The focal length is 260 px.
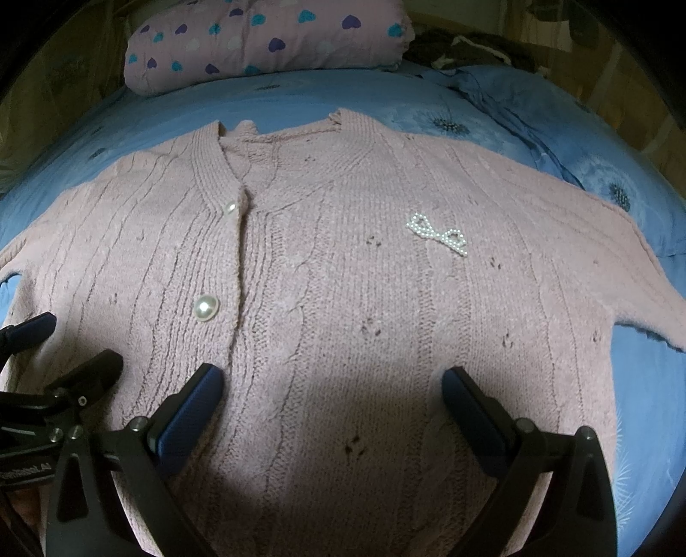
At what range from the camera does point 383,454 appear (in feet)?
0.277

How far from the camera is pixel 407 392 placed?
0.096m

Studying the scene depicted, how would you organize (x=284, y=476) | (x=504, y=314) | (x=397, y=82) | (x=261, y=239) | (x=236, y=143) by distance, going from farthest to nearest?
1. (x=397, y=82)
2. (x=236, y=143)
3. (x=261, y=239)
4. (x=504, y=314)
5. (x=284, y=476)

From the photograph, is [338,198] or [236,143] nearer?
[338,198]

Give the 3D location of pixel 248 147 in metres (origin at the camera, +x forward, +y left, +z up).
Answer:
(0.193, 0.070, 0.124)

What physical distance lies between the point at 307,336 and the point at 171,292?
0.253 feet

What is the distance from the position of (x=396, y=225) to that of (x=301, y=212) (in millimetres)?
54

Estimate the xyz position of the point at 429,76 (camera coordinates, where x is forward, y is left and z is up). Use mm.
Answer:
(469, -251, 551)

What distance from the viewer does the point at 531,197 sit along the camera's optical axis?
163 millimetres

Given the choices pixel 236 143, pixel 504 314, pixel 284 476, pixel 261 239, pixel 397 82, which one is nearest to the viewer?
pixel 284 476

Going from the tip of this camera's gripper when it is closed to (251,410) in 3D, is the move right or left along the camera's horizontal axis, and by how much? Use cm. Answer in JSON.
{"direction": "left", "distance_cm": 3.3}

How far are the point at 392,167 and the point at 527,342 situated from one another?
5.63 inches

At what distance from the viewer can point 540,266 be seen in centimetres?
12.5

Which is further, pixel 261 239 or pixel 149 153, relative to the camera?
pixel 149 153

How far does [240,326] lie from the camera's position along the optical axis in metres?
0.111

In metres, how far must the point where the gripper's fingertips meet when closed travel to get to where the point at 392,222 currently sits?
0.083

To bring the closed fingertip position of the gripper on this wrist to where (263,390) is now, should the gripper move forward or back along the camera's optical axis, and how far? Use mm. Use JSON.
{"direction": "back", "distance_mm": 32}

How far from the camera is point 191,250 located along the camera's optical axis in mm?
133

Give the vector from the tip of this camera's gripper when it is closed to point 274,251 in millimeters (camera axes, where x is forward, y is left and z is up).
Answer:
(2, 30, 57)

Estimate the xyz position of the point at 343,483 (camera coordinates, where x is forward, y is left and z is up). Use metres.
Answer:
(0.079, -0.004, -0.070)

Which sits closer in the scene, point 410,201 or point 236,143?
point 410,201

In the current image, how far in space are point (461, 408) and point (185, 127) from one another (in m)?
0.427

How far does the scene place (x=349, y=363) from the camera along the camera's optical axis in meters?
0.102

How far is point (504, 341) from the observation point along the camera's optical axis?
0.104 meters

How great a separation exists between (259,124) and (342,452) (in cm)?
31.0

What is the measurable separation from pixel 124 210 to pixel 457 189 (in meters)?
0.258

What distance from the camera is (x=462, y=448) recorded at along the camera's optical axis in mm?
83
